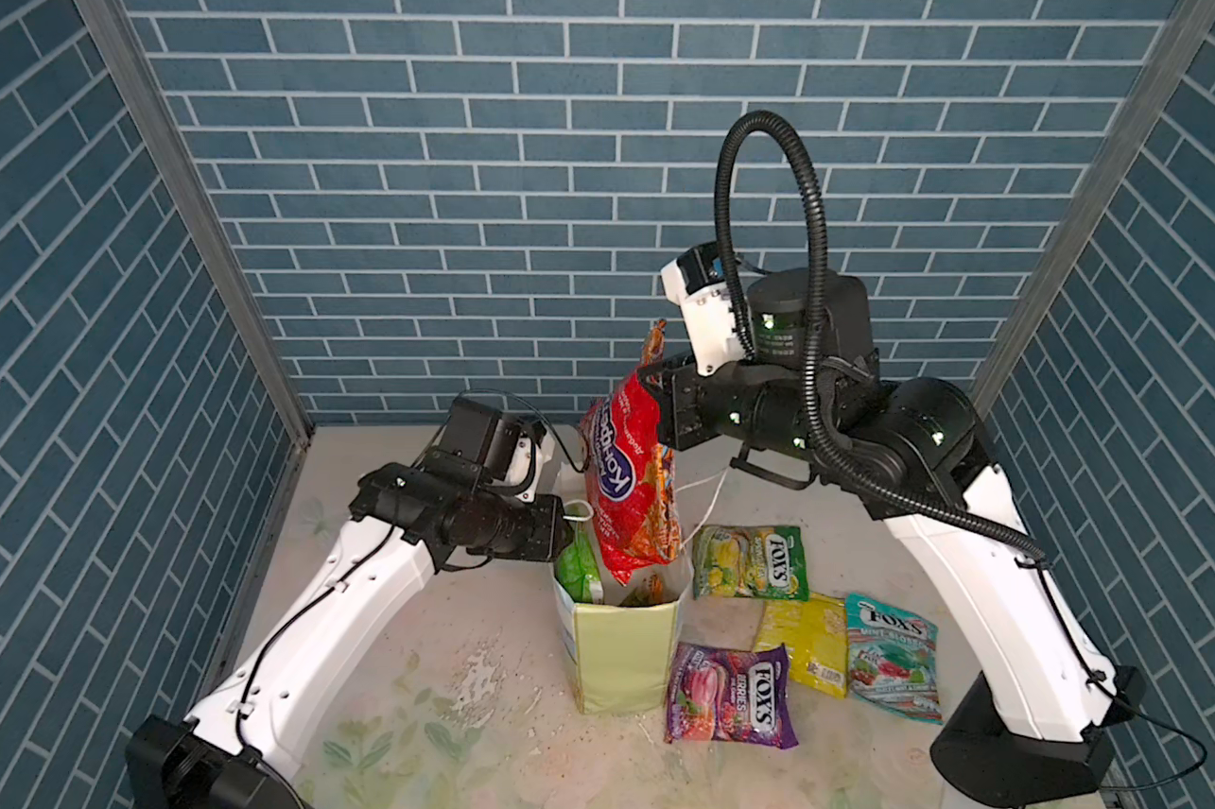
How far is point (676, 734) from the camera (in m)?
0.877
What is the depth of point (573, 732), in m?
0.894
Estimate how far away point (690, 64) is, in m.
0.817
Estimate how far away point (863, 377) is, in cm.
44.0
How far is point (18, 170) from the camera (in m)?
0.669
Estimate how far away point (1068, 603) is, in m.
1.012
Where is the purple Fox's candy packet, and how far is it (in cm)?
(713, 695), 88.0 cm
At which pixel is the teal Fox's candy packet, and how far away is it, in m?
(894, 672), 0.895 m
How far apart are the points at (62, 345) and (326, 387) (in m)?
0.484
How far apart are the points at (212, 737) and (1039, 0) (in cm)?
106.1
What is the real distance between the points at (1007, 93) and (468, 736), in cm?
104.1
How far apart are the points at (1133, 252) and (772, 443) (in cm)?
72.3
